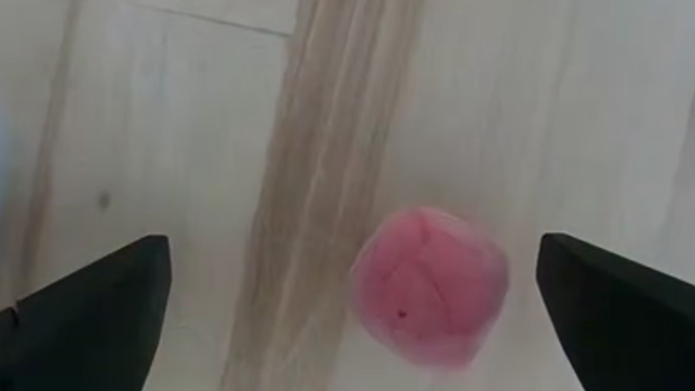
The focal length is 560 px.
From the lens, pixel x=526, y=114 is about 0.128 m away.
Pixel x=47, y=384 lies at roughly 0.065 m from the camera.
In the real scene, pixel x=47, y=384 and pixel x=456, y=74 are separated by 0.098 m, point to point.
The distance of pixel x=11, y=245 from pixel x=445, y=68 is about 0.101 m.
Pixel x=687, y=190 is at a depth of 0.135 m.
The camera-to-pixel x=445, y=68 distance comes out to 0.124 m.
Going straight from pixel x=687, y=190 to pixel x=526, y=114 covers 0.043 m.
